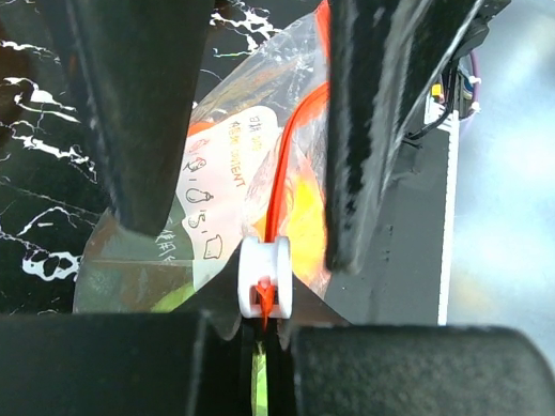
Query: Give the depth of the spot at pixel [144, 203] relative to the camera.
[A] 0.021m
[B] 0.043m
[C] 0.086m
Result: C
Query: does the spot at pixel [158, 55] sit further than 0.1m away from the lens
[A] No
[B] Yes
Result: A
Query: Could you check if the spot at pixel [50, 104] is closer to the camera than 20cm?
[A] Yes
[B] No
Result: B
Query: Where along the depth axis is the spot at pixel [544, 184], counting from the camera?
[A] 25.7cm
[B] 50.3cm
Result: B
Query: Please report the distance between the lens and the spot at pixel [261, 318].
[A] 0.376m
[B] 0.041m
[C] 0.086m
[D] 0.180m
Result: C
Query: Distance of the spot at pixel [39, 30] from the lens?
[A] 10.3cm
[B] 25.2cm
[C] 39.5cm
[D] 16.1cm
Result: C
